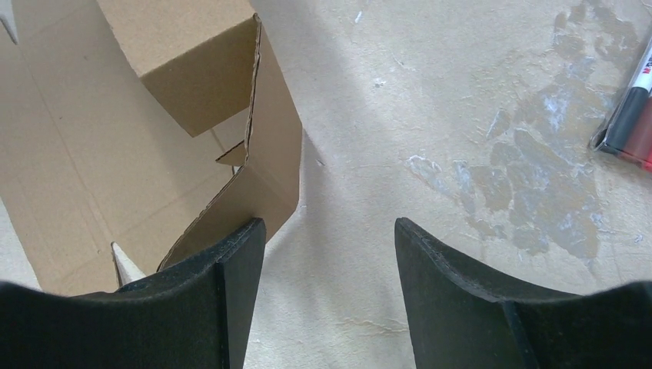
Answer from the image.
Does pixel 212,290 or pixel 495,40 sit farther from the camera? Pixel 495,40
Does pixel 622,146 or pixel 11,250 sit farther from the camera? Pixel 11,250
Does pixel 538,120 or pixel 169,287 sit farther from the camera? Pixel 538,120
